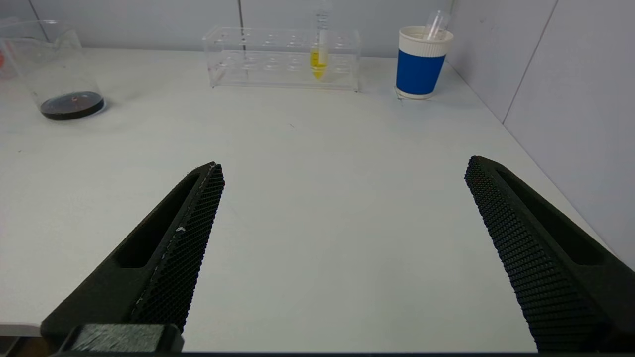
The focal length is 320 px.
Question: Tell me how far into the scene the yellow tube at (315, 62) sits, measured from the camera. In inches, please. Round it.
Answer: Around 20 inches.

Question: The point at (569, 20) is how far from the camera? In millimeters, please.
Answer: Around 330 millimeters.

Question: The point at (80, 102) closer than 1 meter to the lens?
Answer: Yep.

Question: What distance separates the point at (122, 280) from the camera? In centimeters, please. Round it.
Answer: Around 7 centimeters.

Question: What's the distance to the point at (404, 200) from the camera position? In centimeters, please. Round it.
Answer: Around 32 centimeters.

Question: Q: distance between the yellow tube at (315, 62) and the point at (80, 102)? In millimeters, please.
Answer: Around 328 millimeters.

